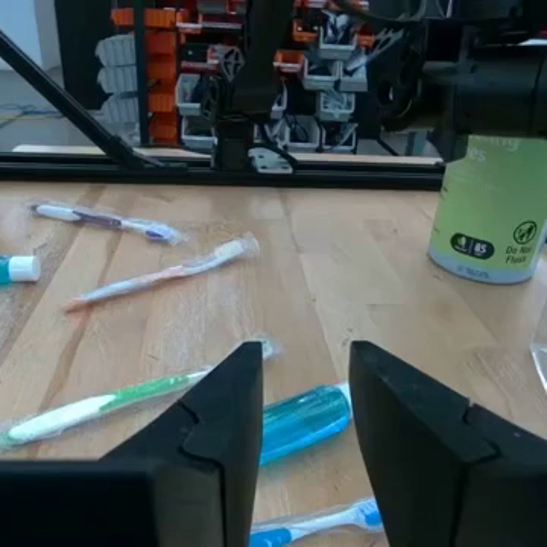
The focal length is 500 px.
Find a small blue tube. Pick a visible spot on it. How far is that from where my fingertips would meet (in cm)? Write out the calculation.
Where the fingertips would meet: at (306, 361), depth: about 10.9 cm
Small blue tube: at (304, 418), depth: about 29.1 cm
Ahead = object depth - fingertip depth = 29.1 - 10.9 = 18.2 cm
Right of the fingertips: about 1.6 cm
Down from the fingertips: about 6.5 cm
Distance = sqrt(ahead^2 + right^2 + down^2) = sqrt(18.2^2 + 1.6^2 + 6.5^2) = 19.4 cm
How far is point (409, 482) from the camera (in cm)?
7.4
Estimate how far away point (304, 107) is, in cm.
239.0
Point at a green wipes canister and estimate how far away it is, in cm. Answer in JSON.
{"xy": [506, 181], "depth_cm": 43.1}
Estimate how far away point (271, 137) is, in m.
0.690
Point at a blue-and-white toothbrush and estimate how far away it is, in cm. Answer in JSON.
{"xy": [313, 521], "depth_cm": 24.5}
